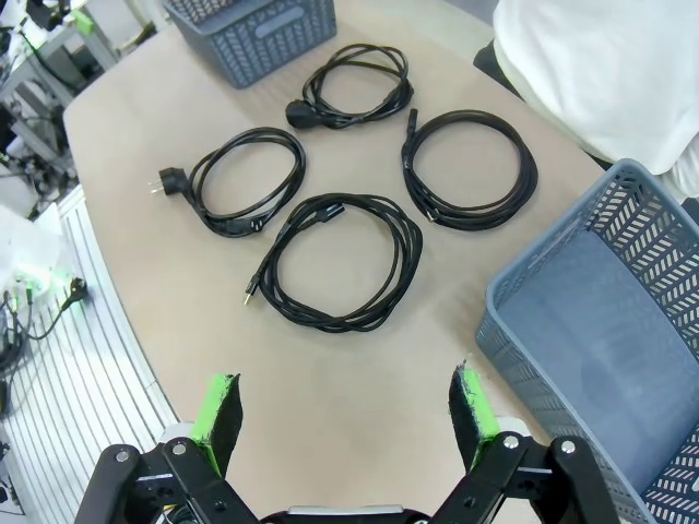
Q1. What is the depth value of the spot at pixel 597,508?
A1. about 2.5 inches

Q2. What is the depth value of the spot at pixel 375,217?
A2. about 17.8 inches

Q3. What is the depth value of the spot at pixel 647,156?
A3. about 15.7 inches

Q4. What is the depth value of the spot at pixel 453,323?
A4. about 15.7 inches

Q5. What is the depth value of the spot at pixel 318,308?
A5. about 16.7 inches

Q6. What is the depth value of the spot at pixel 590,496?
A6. about 2.7 inches

